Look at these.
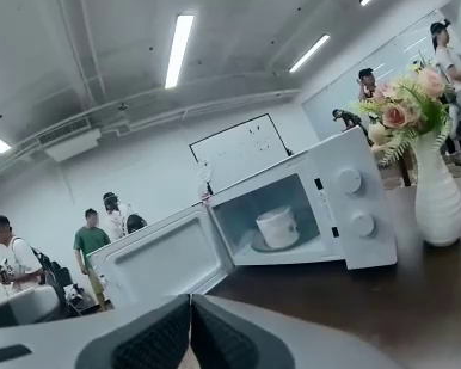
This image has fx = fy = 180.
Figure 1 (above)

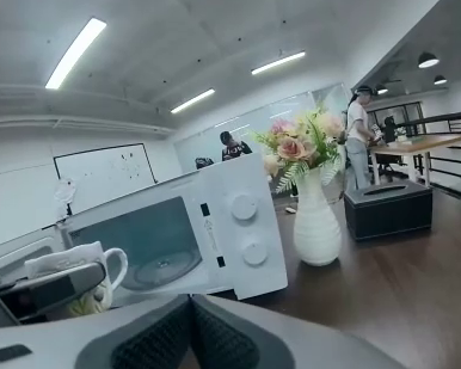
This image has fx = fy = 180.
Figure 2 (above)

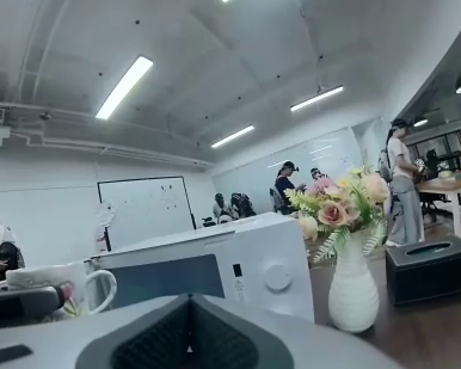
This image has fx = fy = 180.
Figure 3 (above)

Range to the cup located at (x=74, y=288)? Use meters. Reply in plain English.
Its depth is about 0.13 metres.
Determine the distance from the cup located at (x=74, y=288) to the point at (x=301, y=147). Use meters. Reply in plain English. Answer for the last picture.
About 5.34 metres, straight-line.
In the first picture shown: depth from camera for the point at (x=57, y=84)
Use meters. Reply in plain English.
The point at (x=57, y=84) sits about 1.76 metres away.
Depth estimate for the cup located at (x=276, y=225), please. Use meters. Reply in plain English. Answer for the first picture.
Approximately 0.45 metres.
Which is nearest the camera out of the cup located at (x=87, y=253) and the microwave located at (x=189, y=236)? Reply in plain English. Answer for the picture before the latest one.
Looks like the cup.
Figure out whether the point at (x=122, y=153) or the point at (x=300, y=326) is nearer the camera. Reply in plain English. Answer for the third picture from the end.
The point at (x=300, y=326), I think.
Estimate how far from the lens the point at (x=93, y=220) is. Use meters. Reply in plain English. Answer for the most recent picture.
2.63 metres from the camera.
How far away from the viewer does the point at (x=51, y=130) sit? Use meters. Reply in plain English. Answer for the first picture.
About 1.93 metres.
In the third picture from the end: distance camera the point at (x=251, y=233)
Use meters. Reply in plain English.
Estimated at 0.60 metres.
